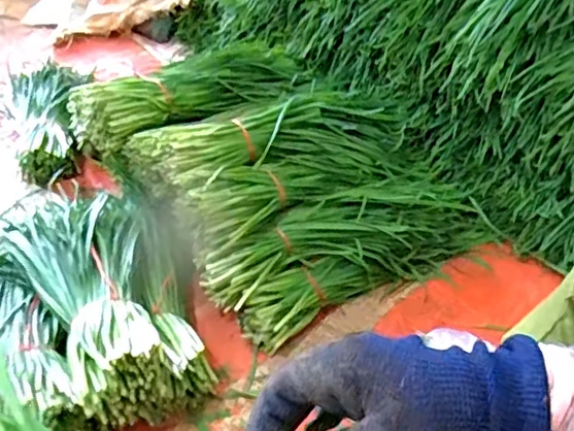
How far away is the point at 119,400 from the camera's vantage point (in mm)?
739

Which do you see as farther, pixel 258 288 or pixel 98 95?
pixel 98 95

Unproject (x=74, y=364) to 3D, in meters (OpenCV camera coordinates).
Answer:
(-0.259, 0.182, 0.762)

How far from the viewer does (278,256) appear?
0.94 m

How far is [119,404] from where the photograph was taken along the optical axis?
745mm

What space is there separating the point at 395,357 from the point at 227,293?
0.63 m

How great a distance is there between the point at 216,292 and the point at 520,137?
58.1 centimetres

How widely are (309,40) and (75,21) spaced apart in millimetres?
838

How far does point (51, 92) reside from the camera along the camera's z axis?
1367mm

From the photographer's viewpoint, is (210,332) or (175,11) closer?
(210,332)

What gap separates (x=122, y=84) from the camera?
1030 mm

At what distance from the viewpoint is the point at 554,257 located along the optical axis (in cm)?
101.8

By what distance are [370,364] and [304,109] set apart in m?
0.80

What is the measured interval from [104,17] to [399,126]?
36.93 inches

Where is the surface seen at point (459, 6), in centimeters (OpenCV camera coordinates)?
(30.9, -37.5, 105.5)

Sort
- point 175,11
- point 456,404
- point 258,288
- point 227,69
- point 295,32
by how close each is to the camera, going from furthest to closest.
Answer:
point 175,11 > point 295,32 > point 227,69 > point 258,288 > point 456,404

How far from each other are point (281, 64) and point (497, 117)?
44.8 centimetres

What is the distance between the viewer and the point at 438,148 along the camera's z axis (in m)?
1.14

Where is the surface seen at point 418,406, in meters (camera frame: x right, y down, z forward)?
(0.060, 0.087, 0.270)

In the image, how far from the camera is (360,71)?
1.19 metres

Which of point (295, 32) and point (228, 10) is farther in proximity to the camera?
point (228, 10)

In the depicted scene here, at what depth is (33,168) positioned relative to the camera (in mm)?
1231

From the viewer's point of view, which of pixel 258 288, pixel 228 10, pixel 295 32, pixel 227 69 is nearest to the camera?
pixel 258 288
